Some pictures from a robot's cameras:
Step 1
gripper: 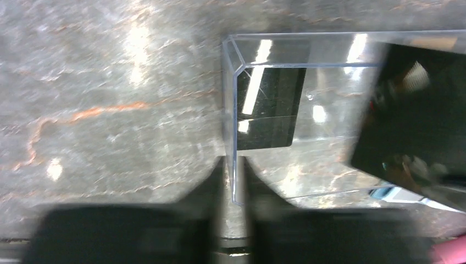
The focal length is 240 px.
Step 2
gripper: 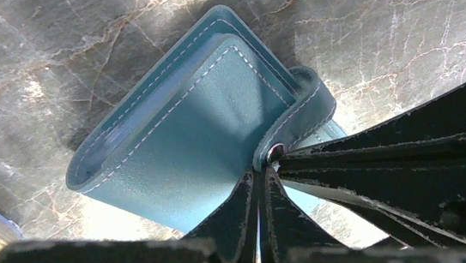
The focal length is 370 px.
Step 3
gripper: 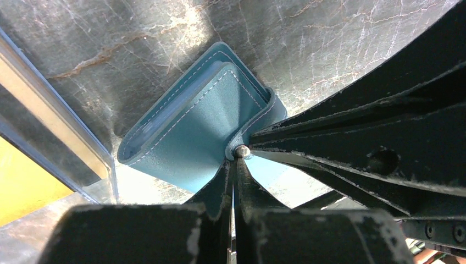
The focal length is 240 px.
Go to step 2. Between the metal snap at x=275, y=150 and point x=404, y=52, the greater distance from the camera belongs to point x=404, y=52.
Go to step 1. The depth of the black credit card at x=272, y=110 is 190mm.
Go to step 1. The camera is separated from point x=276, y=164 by 228mm.
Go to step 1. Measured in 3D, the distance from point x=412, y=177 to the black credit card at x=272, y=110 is 103mm.
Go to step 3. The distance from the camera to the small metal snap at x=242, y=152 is 138mm.
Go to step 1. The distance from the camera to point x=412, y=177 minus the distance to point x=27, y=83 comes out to -36mm.
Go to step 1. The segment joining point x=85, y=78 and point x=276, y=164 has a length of 169mm.
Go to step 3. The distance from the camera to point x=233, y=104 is 122mm.
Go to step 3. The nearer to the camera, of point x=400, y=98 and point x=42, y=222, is point x=400, y=98.
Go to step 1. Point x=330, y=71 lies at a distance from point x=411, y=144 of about 83mm.
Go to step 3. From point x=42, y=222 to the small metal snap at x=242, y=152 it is 121mm.
